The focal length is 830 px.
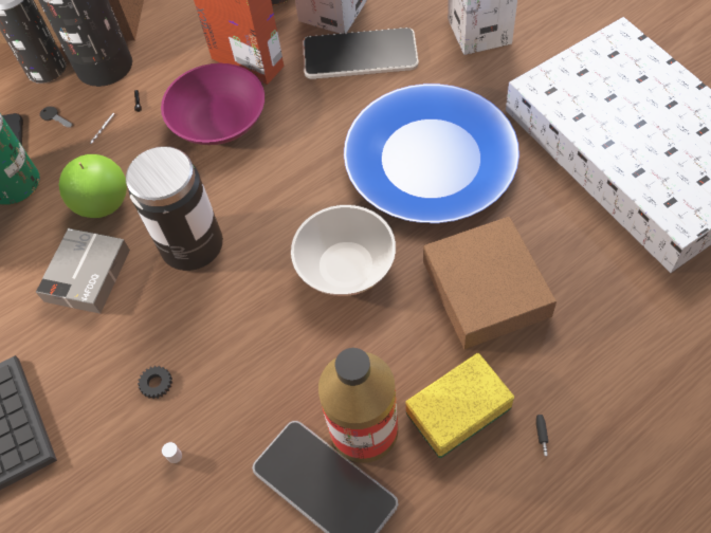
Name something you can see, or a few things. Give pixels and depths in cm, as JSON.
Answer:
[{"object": "gear", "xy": [150, 375], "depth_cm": 89.3}, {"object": "sponge", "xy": [459, 405], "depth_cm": 82.4}, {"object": "plate", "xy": [431, 152], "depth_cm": 102.1}, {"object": "bowl", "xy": [213, 104], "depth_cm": 108.4}]

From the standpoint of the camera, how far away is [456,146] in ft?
3.357

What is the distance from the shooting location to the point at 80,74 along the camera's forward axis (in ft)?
3.632

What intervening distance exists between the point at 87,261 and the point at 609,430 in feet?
1.958

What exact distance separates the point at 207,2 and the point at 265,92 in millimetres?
132

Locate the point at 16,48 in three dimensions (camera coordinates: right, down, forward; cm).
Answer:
(-42.6, -27.5, 106.9)

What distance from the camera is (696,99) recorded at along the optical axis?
972 millimetres

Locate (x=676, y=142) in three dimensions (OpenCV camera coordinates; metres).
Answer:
(0.372, -0.144, 0.943)

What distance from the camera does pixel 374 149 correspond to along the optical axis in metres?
1.024

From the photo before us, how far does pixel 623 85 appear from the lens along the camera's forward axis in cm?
99.1

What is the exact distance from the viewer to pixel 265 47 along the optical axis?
1054 millimetres

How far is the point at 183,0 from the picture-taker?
1192mm

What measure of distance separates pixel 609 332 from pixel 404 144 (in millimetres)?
342

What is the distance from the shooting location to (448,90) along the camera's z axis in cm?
105.2

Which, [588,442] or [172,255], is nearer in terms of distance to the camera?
[588,442]

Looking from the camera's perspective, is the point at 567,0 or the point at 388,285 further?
the point at 567,0

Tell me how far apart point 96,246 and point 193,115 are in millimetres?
224
